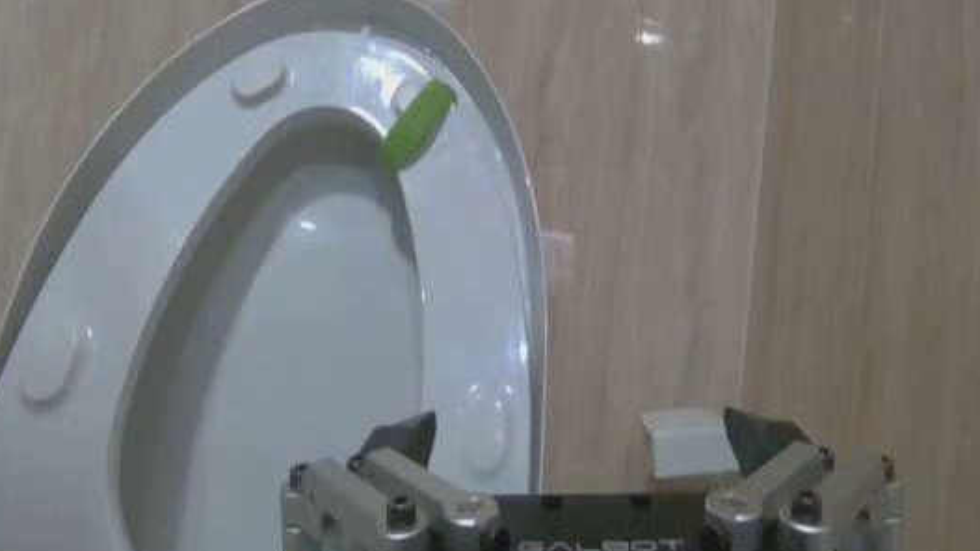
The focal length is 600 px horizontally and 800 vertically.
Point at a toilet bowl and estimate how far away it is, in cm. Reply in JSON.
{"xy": [246, 293], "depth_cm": 48.8}
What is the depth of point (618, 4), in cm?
80.2
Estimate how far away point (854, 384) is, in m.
0.56
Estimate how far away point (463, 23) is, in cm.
78.5
